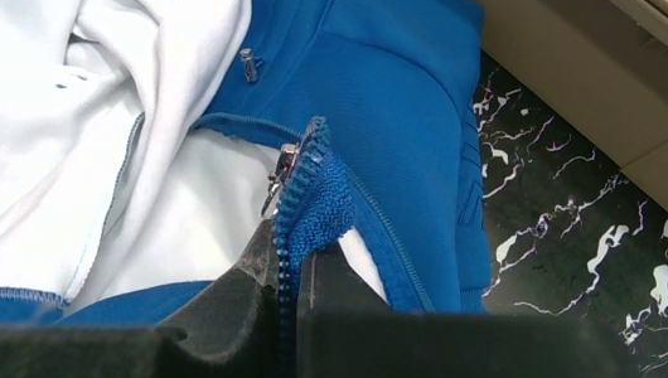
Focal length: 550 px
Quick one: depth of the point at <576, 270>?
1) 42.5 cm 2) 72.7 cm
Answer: 1
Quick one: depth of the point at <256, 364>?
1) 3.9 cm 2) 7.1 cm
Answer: 2
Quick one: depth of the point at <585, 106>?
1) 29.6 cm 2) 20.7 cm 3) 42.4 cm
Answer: 3
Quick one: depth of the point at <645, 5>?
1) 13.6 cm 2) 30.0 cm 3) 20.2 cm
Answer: 2
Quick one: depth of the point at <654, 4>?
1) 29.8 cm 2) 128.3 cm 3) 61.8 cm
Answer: 1
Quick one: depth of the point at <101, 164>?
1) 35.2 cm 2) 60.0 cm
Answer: 1
